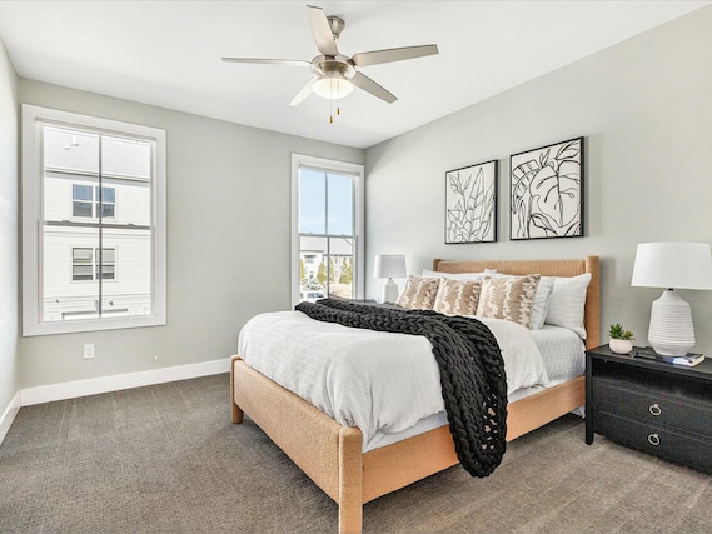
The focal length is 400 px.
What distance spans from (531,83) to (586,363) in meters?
2.34

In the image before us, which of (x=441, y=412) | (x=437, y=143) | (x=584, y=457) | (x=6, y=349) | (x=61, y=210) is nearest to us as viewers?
(x=441, y=412)

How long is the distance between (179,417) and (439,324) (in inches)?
85.6

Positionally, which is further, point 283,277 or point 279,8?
point 283,277

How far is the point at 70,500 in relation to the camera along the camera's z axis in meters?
1.99

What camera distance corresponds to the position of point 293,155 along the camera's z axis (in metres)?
4.78

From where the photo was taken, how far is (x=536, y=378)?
95.5 inches

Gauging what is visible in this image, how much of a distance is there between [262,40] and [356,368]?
2386 millimetres

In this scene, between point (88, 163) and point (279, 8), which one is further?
point (88, 163)

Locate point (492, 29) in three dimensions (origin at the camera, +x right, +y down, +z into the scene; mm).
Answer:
(909, -1584, 2665)

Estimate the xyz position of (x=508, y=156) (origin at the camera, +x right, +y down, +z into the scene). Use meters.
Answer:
(1.38, -0.99, 3.61)

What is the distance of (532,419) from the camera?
250 centimetres

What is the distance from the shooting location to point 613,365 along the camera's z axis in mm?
2681

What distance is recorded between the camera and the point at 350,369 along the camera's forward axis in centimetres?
175

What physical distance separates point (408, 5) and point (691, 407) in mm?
2798

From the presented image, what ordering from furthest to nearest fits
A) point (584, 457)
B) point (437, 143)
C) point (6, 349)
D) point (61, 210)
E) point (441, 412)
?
point (437, 143) > point (61, 210) > point (6, 349) > point (584, 457) > point (441, 412)

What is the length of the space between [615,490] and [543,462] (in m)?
0.37

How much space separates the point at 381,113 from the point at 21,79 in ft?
10.4

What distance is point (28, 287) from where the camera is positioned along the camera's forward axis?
335cm

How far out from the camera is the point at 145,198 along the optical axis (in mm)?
3951

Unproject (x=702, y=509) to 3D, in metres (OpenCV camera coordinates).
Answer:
(1.64, 1.15, 1.89)

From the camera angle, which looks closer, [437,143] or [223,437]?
[223,437]

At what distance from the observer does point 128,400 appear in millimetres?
3434
